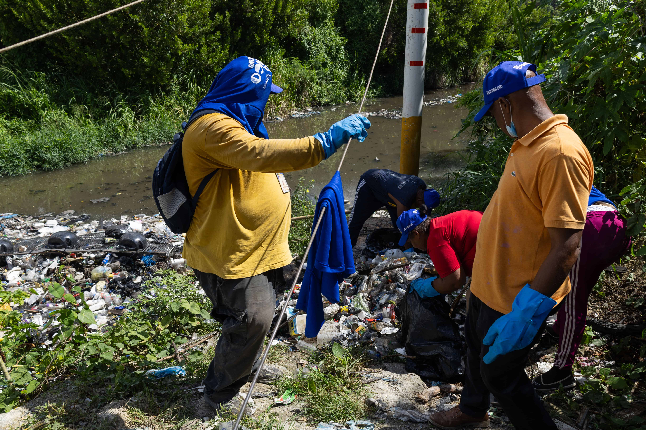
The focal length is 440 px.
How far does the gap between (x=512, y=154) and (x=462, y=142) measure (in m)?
8.01

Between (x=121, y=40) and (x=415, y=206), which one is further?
(x=121, y=40)

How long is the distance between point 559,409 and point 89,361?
2.82 meters

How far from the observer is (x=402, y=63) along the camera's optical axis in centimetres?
1544

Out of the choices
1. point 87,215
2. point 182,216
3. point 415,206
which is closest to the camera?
point 182,216

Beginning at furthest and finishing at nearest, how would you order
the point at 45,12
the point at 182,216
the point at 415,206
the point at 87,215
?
the point at 45,12, the point at 87,215, the point at 415,206, the point at 182,216

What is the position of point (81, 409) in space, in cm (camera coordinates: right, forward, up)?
(-137, 252, -110)

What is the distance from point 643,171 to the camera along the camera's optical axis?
3.28 meters

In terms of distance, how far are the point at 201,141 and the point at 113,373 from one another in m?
1.68

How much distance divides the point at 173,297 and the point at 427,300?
183cm

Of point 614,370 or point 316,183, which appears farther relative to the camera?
point 316,183

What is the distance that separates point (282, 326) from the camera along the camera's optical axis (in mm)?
3346

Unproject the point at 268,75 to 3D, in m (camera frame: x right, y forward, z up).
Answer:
(-0.28, 2.28, 0.72)

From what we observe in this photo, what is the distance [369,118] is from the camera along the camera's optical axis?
40.2 ft

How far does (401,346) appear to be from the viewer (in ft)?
10.2

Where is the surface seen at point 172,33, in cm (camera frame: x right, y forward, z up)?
(-327, 966, 396)

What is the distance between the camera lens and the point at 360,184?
4.44m

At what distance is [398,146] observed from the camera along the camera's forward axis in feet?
30.4

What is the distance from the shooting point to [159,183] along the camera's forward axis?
222 cm

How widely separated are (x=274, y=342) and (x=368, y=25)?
1481cm

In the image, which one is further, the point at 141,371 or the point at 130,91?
the point at 130,91

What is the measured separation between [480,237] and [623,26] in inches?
84.7

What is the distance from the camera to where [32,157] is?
8195mm
